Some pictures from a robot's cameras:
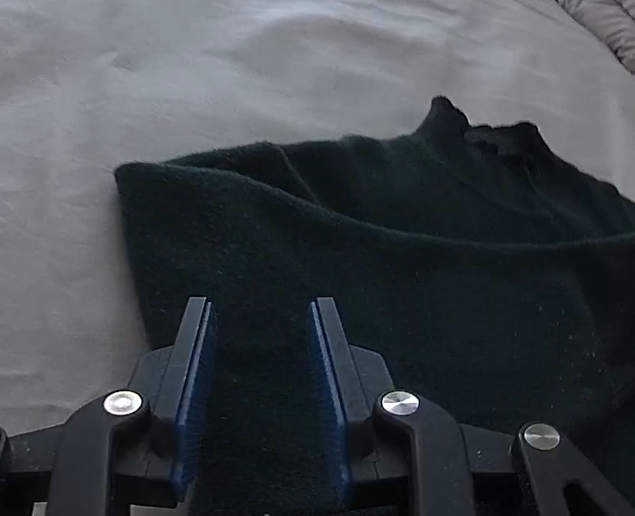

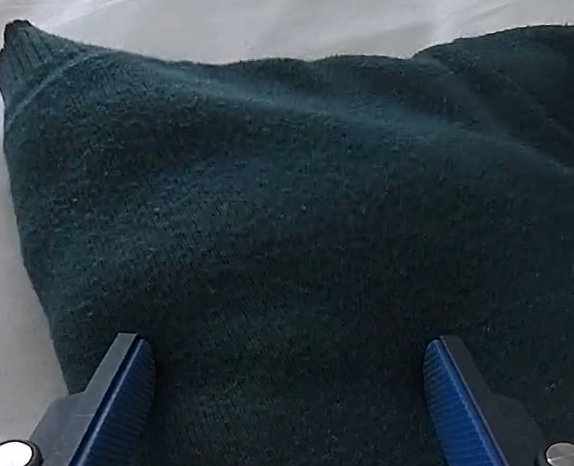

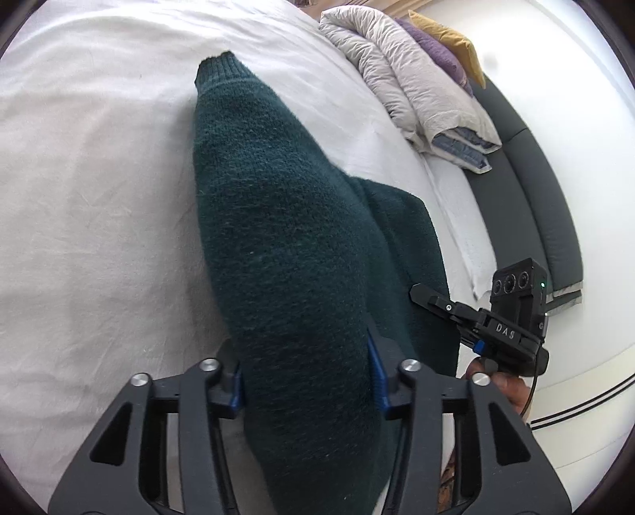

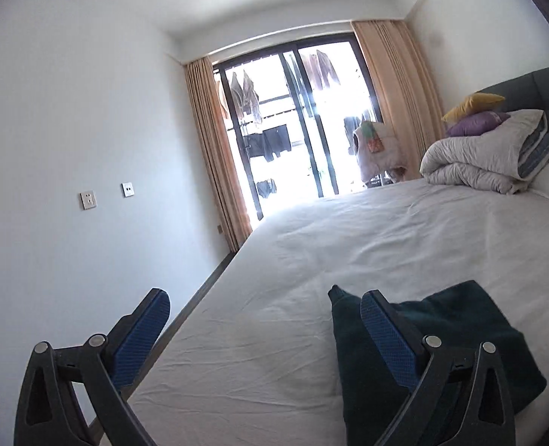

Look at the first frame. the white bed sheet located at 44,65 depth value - 22.7 centimetres
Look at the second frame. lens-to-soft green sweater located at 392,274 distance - 13.6 centimetres
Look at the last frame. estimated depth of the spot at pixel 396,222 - 81.8 centimetres
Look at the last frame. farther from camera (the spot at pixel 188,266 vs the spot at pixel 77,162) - the spot at pixel 188,266
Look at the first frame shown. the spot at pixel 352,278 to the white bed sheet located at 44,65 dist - 21.1 centimetres
